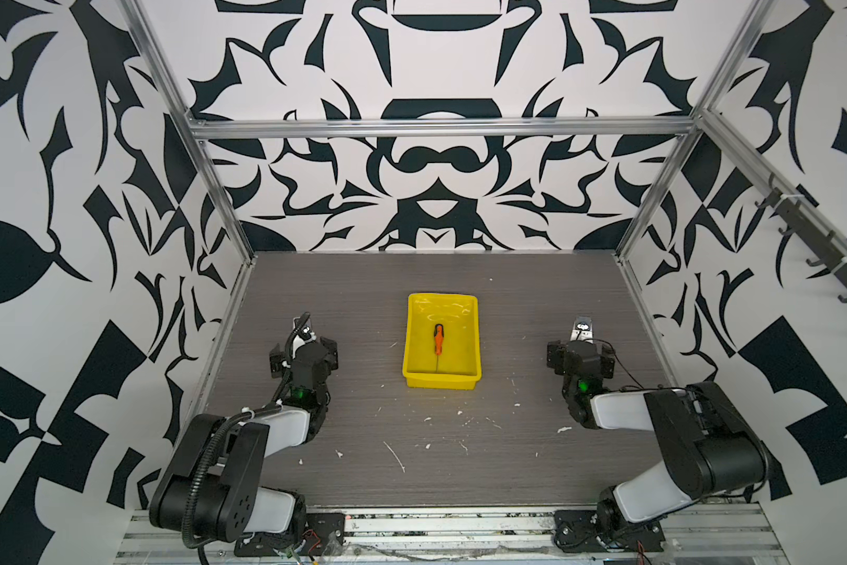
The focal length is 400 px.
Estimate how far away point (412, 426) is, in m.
0.90
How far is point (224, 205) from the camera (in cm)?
110.9
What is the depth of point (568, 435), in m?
0.88
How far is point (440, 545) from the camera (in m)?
0.74
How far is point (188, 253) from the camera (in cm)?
97.8
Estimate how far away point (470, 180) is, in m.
1.09
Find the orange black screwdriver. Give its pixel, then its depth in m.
(439, 330), 1.027 m
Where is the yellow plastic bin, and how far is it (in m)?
(457, 366), 0.990 m
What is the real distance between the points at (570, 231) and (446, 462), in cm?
77.9
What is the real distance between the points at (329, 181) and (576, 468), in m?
0.92
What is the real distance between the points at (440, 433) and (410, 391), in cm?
12.1
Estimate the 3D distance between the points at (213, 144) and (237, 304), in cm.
44.3
